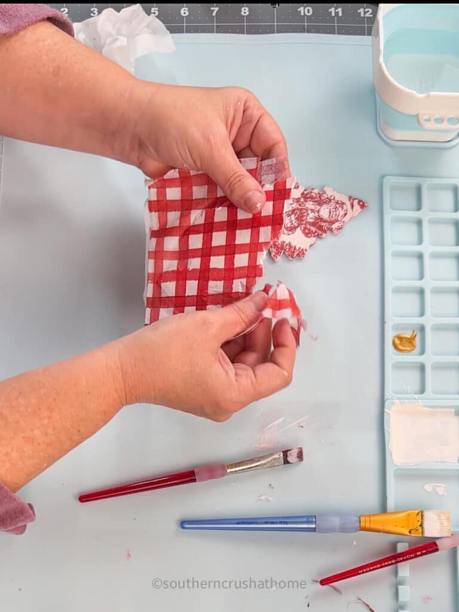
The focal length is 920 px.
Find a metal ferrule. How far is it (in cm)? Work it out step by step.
Pixel: (256, 463)
Opposite edges: (226, 469), (283, 458)
Size in pixels = √((283 - 226)² + (469 - 458)²) = 58 px
Physical size ≈ 4.7 cm
Depth = focal length × physical size / size in pixels = 920 × 4.7 / 58 = 74.6 cm
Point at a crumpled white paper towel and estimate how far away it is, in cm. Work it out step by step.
Pixel: (125, 34)
Opposite edges: (75, 31), (171, 39)
Size in pixels = √((171 - 75)² + (39 - 31)²) = 96 px
Physical size ≈ 8.5 cm
Depth = focal length × physical size / size in pixels = 920 × 8.5 / 96 = 81.5 cm
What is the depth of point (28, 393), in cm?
64.5
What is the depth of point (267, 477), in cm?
74.6
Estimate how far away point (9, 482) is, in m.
0.65
